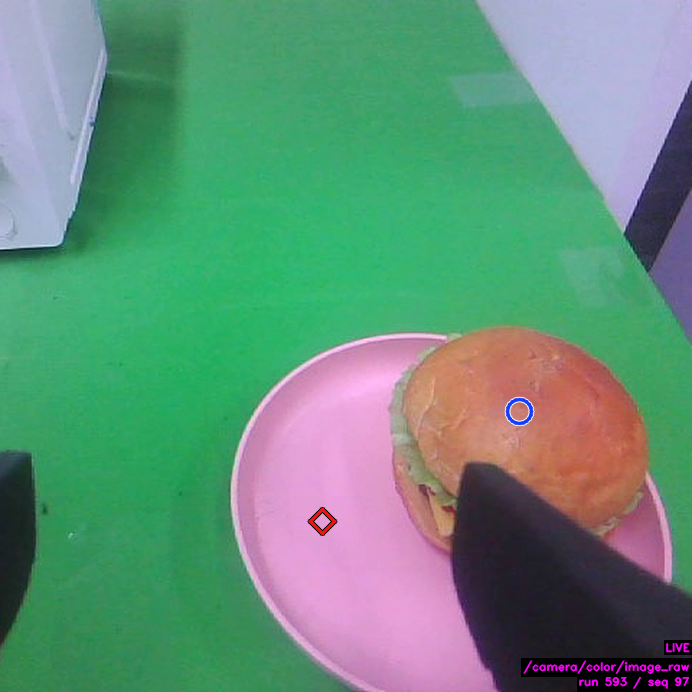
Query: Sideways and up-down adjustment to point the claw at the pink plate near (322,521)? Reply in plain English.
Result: Shift 4.2 centimetres to the right and 16.6 centimetres down.
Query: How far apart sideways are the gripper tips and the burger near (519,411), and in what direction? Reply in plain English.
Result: 11.9 centimetres to the right to line up with the burger near (519,411).
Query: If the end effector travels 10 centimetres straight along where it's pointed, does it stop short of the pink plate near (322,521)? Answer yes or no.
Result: Yes
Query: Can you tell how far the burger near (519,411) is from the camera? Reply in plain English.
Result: It's 31.3 centimetres away.
